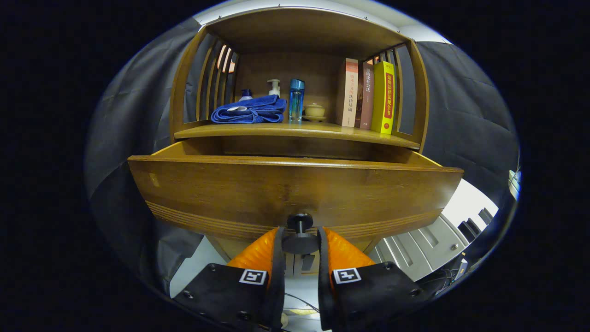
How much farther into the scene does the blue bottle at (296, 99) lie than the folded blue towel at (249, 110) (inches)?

About 6.8 inches

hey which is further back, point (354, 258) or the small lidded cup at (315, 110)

The small lidded cup at (315, 110)

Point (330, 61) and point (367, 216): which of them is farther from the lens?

Point (330, 61)

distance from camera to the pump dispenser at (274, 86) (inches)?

About 19.1 inches

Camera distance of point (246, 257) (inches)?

About 3.3 inches

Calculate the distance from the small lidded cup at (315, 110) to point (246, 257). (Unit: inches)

About 20.5 inches

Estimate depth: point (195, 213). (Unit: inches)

About 6.0 inches

